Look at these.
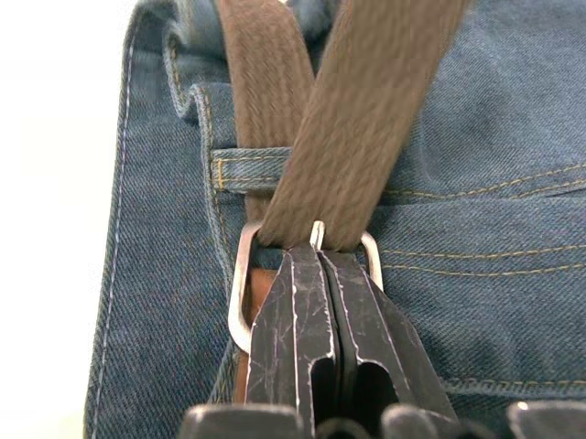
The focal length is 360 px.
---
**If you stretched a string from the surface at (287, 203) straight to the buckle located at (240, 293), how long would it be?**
0.027 m

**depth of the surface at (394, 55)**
0.090 m

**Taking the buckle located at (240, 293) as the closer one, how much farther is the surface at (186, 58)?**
0.047 m

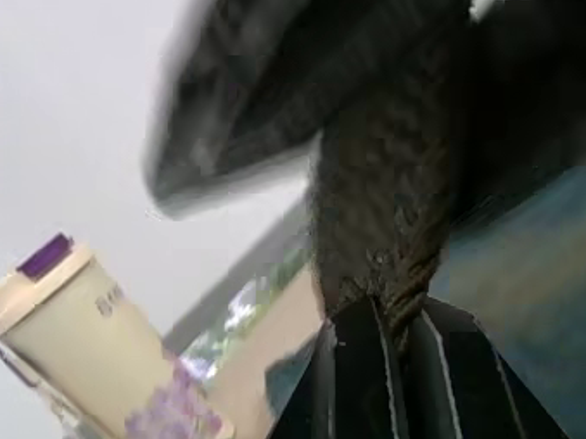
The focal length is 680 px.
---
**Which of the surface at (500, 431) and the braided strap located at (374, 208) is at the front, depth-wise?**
the surface at (500, 431)

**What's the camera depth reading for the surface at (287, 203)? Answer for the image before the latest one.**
0.100 m

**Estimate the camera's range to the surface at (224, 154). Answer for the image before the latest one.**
0.113 m

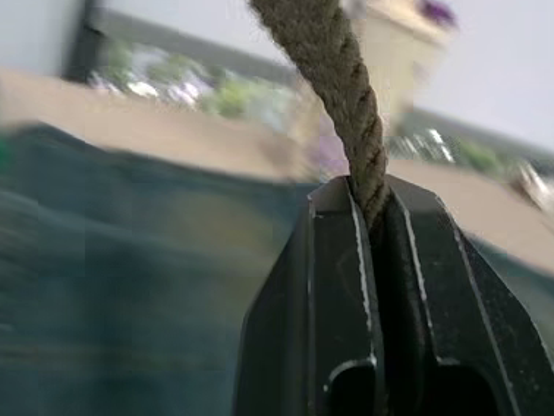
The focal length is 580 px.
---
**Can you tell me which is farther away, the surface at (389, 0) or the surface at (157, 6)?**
the surface at (157, 6)

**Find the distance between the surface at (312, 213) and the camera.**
0.076 m

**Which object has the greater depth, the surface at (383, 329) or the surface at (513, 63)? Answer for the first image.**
the surface at (513, 63)

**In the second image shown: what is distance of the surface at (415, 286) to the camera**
0.092 m

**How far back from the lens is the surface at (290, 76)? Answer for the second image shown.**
0.092 m

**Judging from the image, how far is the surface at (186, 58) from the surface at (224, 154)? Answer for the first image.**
0.054 m

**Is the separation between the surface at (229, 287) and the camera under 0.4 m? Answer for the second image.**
no

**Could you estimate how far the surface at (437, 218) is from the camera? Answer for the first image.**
0.115 m

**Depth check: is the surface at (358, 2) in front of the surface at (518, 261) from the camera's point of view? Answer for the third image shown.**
yes

